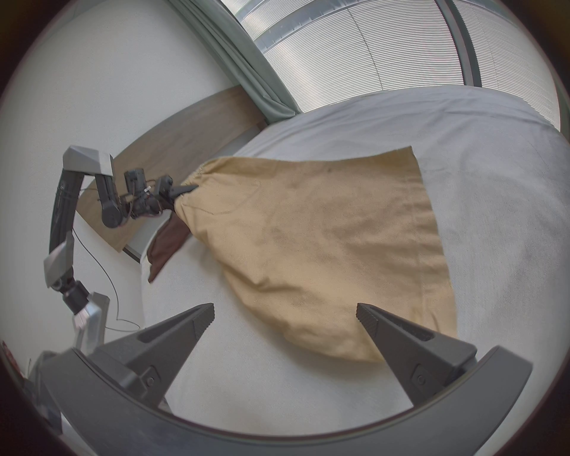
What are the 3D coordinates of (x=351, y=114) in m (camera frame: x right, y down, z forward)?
(0.253, -0.426, 0.469)

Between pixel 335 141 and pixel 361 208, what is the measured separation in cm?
27.2

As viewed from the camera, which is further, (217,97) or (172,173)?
(217,97)

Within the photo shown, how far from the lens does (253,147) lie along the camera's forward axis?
77.9cm

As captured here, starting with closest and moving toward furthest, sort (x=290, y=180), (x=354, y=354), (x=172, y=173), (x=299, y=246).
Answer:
1. (x=354, y=354)
2. (x=299, y=246)
3. (x=290, y=180)
4. (x=172, y=173)

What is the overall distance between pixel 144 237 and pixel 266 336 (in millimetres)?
967

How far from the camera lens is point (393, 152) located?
17.9cm

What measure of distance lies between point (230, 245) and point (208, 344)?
0.130 metres

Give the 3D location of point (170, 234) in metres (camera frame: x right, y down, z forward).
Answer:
(-0.363, 0.020, 0.421)

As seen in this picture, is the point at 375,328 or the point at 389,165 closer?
the point at 375,328

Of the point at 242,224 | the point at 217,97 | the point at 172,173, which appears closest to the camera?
the point at 242,224

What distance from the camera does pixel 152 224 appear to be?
2.382 feet

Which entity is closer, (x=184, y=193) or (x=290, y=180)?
(x=290, y=180)

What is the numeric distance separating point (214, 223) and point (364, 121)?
484mm

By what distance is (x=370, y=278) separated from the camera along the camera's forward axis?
122mm

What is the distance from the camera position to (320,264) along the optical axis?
0.149 metres

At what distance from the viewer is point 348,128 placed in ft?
1.225

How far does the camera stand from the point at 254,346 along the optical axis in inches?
5.07

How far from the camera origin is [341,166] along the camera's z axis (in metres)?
0.230

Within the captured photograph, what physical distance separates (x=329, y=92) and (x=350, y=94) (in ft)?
0.502

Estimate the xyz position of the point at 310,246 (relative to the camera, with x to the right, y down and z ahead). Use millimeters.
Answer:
(29, 20, 168)

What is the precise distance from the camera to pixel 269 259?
165 millimetres

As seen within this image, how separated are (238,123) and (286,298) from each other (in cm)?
133.2
